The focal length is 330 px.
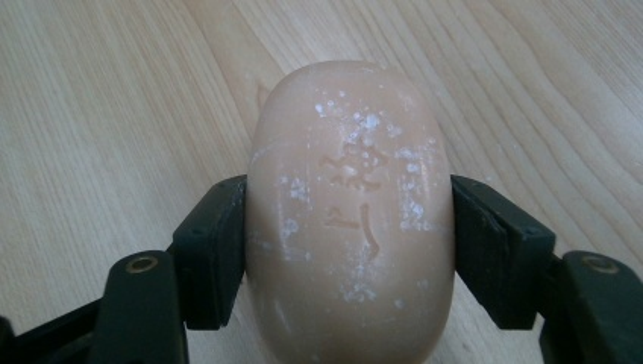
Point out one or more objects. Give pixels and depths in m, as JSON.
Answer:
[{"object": "peach soap bar", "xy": [349, 213], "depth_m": 0.071}]

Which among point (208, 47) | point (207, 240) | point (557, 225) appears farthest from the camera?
point (208, 47)

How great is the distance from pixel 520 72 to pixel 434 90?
0.04 metres

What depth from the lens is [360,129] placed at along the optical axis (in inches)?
2.94

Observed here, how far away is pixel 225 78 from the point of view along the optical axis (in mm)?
144

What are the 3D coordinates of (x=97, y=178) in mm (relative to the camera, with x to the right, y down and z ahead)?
(-92, -1, 135)

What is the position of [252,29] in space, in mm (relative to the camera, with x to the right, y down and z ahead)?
(-31, -69, 149)

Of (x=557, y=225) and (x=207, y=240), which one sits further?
(x=557, y=225)

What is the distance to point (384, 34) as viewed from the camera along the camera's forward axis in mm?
147

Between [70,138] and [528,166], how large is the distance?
19.1 cm

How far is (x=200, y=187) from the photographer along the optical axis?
133 mm

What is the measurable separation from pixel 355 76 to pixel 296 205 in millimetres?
35

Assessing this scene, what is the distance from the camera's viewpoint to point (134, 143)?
0.14 m

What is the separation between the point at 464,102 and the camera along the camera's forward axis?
0.14 meters

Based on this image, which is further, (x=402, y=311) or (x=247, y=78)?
(x=247, y=78)

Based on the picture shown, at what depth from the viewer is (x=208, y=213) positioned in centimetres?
7.1

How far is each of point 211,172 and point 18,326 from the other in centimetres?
9.1

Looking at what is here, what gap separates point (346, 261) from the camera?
69 millimetres
